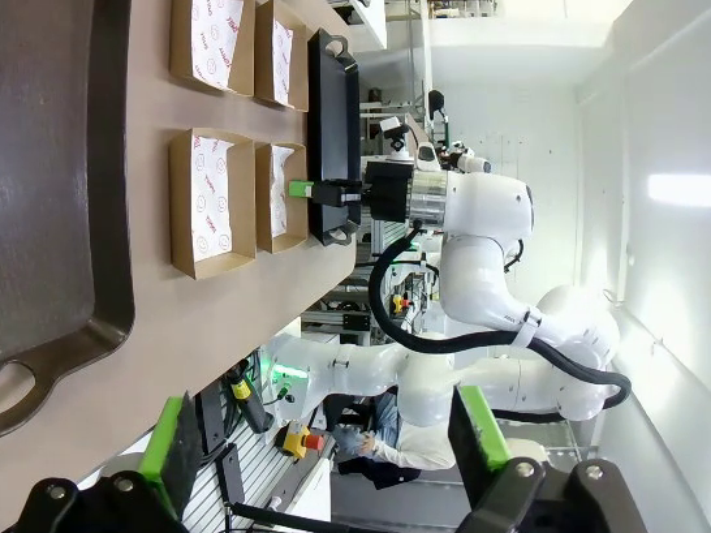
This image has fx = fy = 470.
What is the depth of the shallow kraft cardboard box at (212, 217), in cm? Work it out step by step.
Actual size ≈ 15.6 cm
Endpoints: (211, 129), (213, 275)
Size in the image = √((213 - 211)² + (275 - 129)²) = 146 px
Depth = focal length · actual size / size in the image = 470 · 15.6 / 146 = 50.2 cm
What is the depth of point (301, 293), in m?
0.783
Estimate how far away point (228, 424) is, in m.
0.836
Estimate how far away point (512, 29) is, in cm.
364.3
